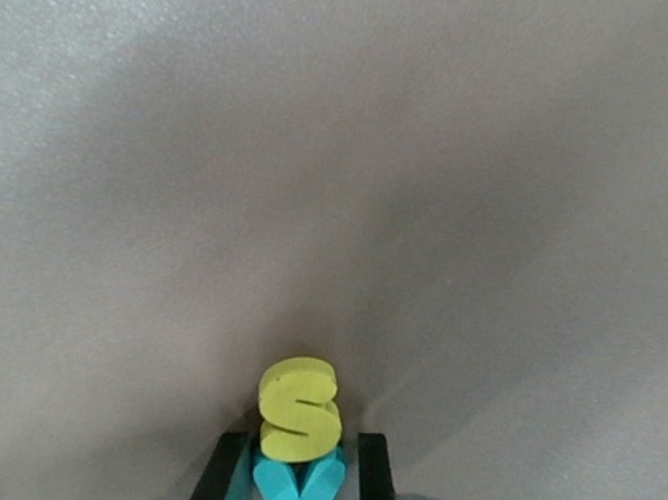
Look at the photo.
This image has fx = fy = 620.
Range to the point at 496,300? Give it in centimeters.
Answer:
15 centimeters.
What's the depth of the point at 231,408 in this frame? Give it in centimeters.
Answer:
15 centimeters.
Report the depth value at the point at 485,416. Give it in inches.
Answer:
6 inches.
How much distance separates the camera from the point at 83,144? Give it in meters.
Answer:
0.13 meters.
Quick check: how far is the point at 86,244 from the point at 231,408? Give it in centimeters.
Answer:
5 centimeters.
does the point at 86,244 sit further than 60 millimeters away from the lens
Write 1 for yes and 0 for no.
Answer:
1
